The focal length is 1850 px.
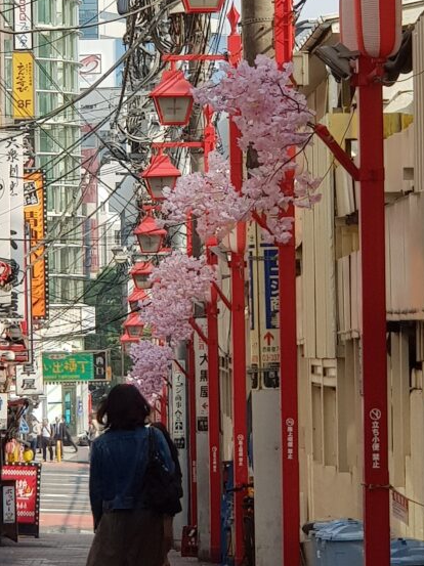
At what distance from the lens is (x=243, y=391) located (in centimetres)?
2682

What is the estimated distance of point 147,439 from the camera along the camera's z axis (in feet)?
45.1

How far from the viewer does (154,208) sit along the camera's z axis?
4323cm

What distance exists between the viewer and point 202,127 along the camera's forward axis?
4321 cm

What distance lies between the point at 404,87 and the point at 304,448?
8684 mm

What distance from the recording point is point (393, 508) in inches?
779

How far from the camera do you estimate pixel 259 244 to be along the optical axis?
23604 mm

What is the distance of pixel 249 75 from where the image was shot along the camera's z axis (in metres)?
14.0

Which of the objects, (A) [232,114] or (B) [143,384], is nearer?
(A) [232,114]

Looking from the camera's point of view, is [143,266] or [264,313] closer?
[264,313]

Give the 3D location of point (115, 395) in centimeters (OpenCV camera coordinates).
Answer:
(-72, 84, 1386)

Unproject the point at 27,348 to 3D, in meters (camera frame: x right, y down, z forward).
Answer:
(-6.06, 2.14, 60.99)

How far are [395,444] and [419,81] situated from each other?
15.0 feet

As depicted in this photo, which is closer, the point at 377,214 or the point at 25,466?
the point at 377,214

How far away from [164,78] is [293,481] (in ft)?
39.0

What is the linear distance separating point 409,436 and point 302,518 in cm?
1096

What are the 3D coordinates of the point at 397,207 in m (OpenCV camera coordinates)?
(1.73, -0.70, 17.18)

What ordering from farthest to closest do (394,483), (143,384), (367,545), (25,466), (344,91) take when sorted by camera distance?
(143,384) → (25,466) → (344,91) → (394,483) → (367,545)

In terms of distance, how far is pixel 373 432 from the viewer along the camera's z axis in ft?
42.9

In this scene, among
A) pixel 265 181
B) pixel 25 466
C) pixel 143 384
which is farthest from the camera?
pixel 143 384

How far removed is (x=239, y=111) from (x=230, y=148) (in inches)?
473

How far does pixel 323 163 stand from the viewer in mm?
25343

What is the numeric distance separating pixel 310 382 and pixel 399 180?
9733 mm
